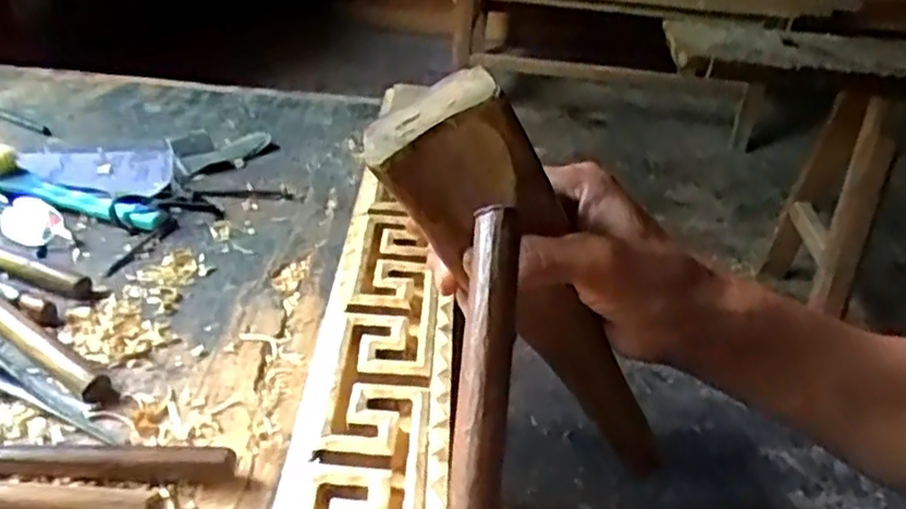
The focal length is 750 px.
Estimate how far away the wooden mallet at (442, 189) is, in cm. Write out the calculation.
Edges: (382, 100), (660, 462)
Actual span ~ 24.9 cm
Span in the image = sqrt((660 - 382)**2 + (462 - 100)**2) = 456 px
Depth = focal length * actual span / span in the image = 750 * 24.9 / 456 = 41.0 cm
